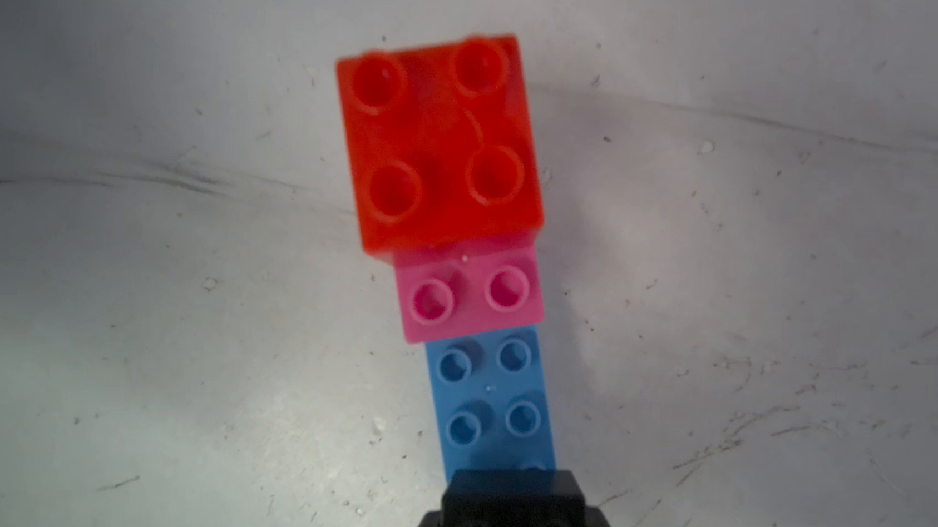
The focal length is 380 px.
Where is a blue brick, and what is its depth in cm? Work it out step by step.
Position in the image: (490, 391)
Edge pixels: (435, 413), (546, 397)
Span in pixels = √((546 - 435)² + (413 - 397)²) = 112 px
True span ≈ 3.0 cm
Depth = focal length × true span / span in pixels = 380 × 3.0 / 112 = 10.2 cm
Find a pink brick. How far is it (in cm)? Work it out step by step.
Position in the image: (473, 298)
Edge pixels: (398, 299), (539, 276)
Span in pixels = √((539 - 398)² + (299 - 276)²) = 143 px
True span ≈ 3.4 cm
Depth = focal length × true span / span in pixels = 380 × 3.4 / 143 = 9.0 cm
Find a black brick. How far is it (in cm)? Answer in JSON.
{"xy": [513, 501], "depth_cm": 8.0}
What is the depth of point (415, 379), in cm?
12.8
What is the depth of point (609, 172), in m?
0.129
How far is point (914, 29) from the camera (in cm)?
13.2
